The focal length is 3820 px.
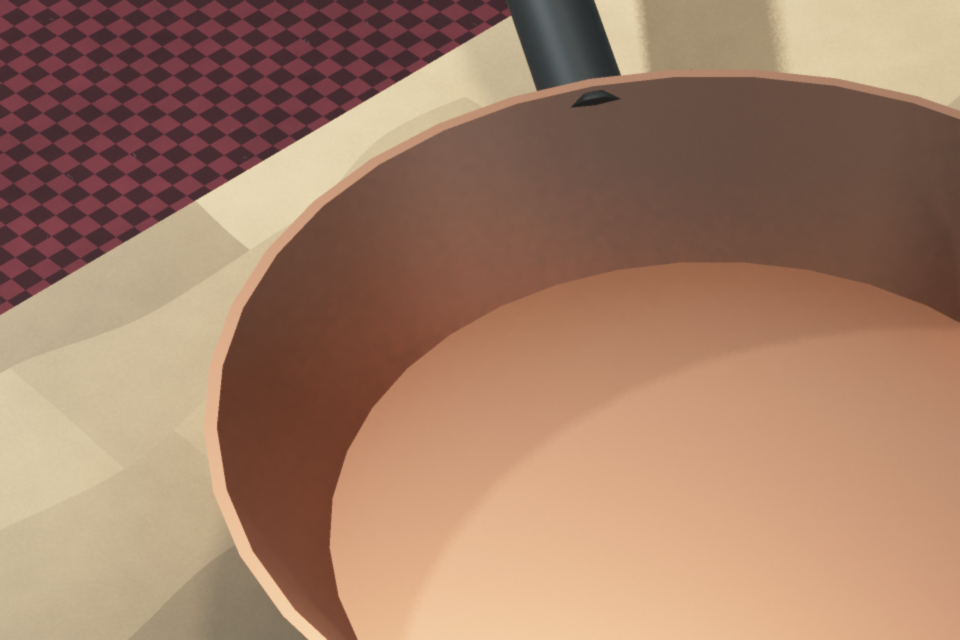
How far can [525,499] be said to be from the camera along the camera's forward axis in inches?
35.71

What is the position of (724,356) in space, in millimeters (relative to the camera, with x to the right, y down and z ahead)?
(60, 9, 943)

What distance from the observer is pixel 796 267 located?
0.967 metres

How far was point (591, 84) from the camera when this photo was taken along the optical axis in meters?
0.958

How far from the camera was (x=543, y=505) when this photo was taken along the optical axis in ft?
2.971

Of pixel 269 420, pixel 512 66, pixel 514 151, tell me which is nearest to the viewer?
pixel 269 420

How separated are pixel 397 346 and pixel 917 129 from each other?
0.140 metres

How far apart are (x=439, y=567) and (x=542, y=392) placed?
0.210 feet

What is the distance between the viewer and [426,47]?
2.146 m

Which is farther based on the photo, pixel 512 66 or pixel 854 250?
pixel 512 66

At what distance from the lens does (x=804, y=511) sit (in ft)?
2.962

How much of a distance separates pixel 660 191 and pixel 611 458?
0.271 ft

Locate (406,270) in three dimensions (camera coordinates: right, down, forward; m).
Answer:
(-0.018, -0.012, 0.941)

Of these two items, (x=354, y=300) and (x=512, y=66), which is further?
(x=512, y=66)

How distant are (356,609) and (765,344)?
133 millimetres

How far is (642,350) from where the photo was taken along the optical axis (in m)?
0.945

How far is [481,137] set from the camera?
3.115 ft

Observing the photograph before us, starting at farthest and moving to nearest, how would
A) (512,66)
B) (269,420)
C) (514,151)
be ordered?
1. (512,66)
2. (514,151)
3. (269,420)

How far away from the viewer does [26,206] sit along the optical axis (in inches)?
80.70

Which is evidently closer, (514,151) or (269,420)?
(269,420)

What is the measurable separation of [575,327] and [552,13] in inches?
3.27

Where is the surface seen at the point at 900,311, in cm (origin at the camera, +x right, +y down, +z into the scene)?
(10.5, -0.2, 95.4)

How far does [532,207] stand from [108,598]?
0.152 meters
